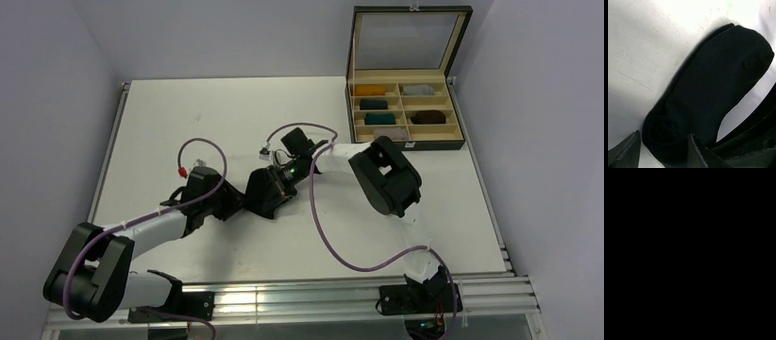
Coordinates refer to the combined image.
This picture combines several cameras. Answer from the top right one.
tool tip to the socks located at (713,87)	6.9 centimetres.
